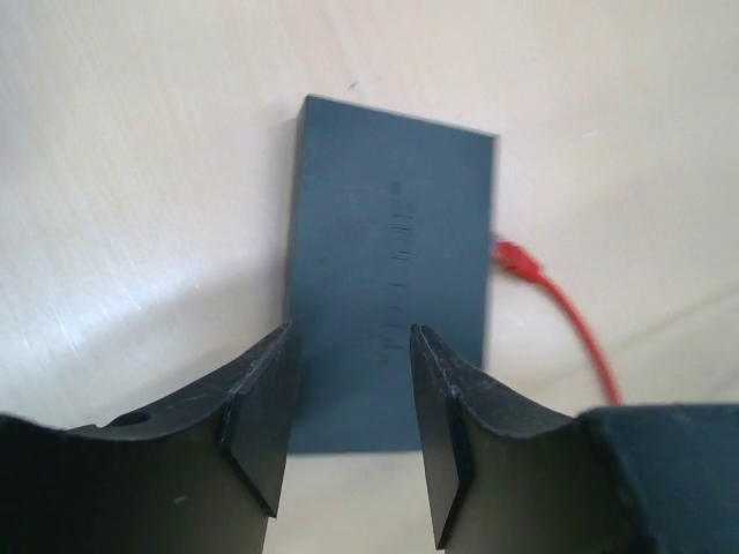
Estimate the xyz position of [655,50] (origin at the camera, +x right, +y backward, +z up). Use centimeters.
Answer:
(19.0, -30.0, 15.7)

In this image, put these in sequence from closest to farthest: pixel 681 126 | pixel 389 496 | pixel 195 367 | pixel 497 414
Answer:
pixel 497 414
pixel 195 367
pixel 389 496
pixel 681 126

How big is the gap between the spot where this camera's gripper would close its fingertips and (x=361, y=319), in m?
0.034

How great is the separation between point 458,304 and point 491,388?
0.108 meters

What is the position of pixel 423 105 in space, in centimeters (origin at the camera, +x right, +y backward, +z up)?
(2.7, -24.4, 9.6)

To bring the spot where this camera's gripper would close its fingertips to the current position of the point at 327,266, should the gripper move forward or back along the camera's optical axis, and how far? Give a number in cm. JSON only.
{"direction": "forward", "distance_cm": 3.2}

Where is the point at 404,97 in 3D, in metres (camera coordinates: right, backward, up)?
(0.017, -0.240, 0.099)

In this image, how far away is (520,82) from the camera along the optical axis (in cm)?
26.4

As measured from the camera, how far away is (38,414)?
182mm

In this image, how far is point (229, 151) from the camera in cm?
21.1

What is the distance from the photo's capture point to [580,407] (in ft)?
0.874

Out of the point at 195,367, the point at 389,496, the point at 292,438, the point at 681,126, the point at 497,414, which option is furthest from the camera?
the point at 681,126

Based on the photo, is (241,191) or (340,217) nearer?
(340,217)

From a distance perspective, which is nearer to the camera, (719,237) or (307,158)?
(307,158)

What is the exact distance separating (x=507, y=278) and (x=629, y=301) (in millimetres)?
91

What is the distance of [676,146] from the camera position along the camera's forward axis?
11.91 inches

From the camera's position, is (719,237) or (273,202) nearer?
(273,202)

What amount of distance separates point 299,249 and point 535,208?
153 mm

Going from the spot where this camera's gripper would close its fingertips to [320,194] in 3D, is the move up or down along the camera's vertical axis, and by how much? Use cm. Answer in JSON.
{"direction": "up", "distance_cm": 5.2}

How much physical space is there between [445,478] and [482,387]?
0.020 meters

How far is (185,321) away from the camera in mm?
201

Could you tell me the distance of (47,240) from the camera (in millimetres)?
186

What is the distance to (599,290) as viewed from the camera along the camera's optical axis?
276 mm

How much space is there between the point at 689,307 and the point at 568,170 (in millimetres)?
129

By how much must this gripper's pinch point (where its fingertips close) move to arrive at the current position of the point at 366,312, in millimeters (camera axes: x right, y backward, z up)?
(3, -35, 5)

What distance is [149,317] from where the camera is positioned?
19.7 cm

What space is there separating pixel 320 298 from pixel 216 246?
62 mm
